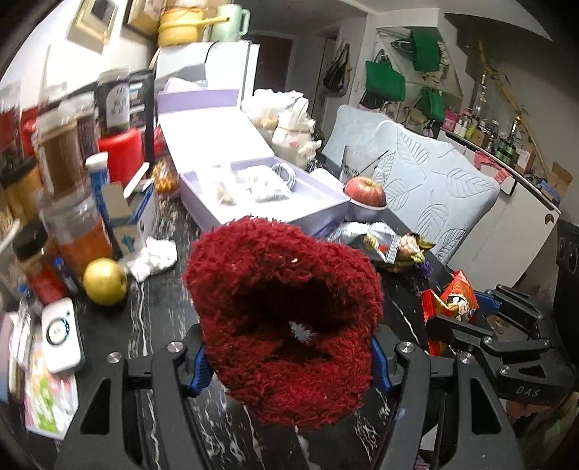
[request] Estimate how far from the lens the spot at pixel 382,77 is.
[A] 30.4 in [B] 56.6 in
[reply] B
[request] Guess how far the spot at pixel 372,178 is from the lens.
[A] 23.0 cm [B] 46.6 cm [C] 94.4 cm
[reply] B
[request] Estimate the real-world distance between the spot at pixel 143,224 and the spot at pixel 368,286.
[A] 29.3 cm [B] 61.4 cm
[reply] A
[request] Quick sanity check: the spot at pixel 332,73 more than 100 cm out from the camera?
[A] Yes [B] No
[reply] A
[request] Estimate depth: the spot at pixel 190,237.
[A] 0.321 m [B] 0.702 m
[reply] A
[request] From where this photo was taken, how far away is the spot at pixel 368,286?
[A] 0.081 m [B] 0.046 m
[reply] A
